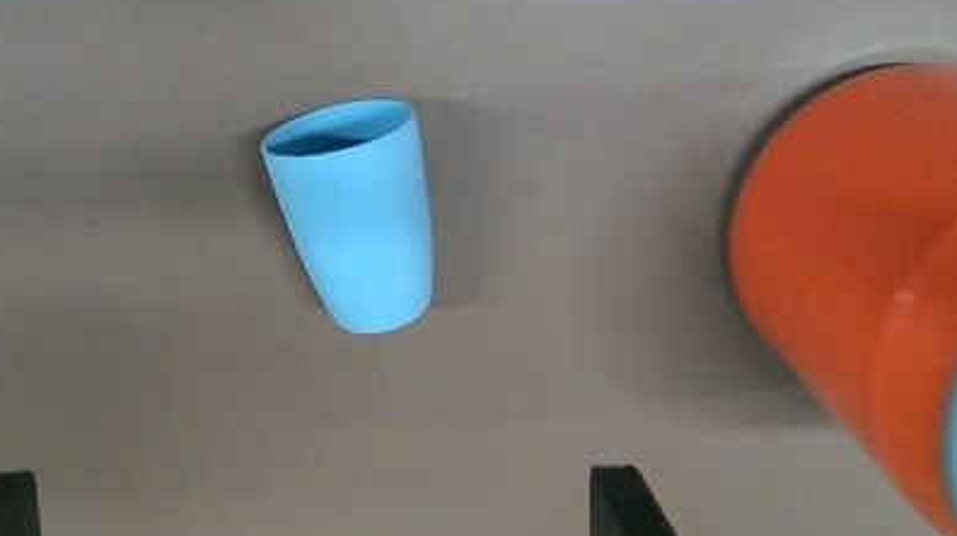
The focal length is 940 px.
the large orange can separation from fingertips (millimeters)	275
the cup separation from fingertips (millimeters)	286
